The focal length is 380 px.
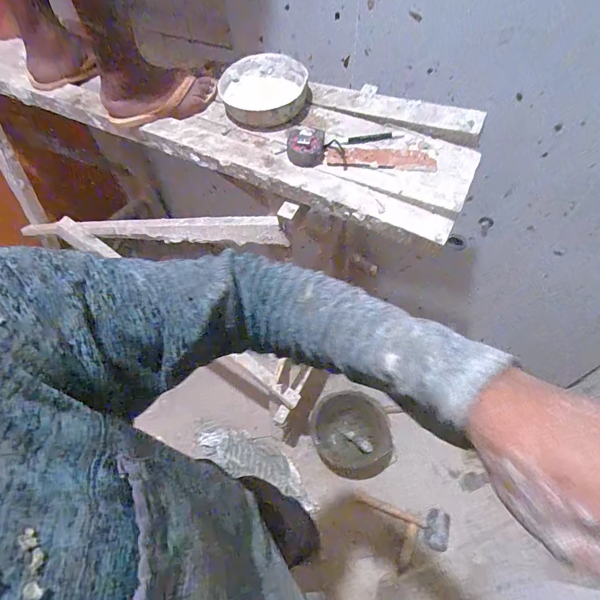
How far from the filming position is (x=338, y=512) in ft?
4.223

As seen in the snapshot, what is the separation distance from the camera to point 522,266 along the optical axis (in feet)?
3.648

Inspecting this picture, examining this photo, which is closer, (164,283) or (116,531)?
(116,531)

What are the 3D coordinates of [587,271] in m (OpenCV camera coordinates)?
(0.781, -0.077, 1.035)

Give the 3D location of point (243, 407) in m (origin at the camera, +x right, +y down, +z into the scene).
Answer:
(-0.206, 0.392, 1.392)

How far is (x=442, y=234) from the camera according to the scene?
644 mm

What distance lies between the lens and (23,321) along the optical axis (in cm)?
18.3

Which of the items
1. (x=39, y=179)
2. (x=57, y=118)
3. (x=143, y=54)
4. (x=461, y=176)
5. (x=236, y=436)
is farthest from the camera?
(x=236, y=436)

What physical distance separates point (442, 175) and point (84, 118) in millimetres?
734

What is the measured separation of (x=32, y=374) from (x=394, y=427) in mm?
1312

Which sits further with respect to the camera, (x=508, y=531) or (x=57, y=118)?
(x=508, y=531)

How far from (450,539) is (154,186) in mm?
1336

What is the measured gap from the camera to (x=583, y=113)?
782 millimetres

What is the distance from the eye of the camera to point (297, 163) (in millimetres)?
702

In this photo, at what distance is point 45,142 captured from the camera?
3.135ft

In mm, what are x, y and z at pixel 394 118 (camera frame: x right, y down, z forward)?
(182, -348, 732)

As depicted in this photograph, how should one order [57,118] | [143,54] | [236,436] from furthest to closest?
[236,436] → [57,118] → [143,54]

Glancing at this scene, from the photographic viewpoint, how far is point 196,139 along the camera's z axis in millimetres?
735

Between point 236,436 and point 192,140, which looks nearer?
point 192,140

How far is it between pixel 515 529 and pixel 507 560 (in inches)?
3.51

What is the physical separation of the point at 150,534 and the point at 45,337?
111 millimetres

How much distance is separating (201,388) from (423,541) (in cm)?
89.2

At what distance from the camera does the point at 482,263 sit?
3.804 ft
